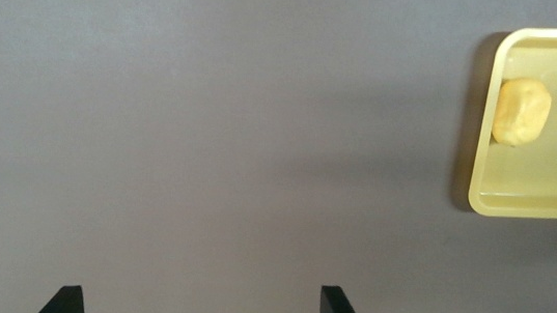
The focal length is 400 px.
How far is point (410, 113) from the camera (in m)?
0.575
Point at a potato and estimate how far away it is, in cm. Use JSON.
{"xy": [521, 111], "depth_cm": 52.6}
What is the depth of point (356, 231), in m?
0.623
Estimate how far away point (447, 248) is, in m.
0.623
